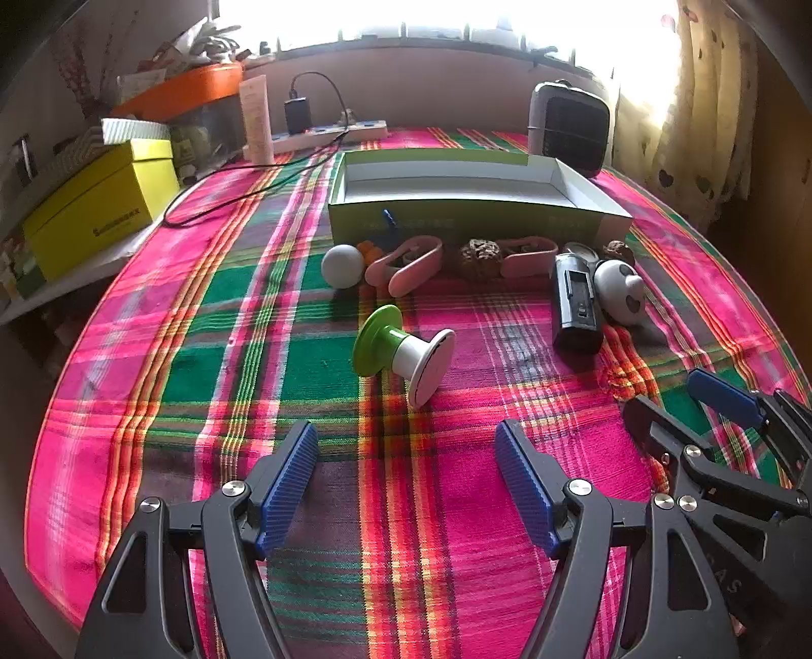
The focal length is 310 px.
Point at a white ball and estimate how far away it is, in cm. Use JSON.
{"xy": [343, 266], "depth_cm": 17.2}
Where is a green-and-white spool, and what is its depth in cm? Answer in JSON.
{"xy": [403, 350], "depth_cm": 12.0}
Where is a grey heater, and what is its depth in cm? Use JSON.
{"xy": [569, 126], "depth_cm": 29.5}
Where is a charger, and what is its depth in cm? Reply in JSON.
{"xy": [297, 116], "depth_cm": 40.8}
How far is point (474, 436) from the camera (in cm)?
12.2
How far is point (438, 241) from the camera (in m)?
0.183
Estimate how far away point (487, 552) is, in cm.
9.1
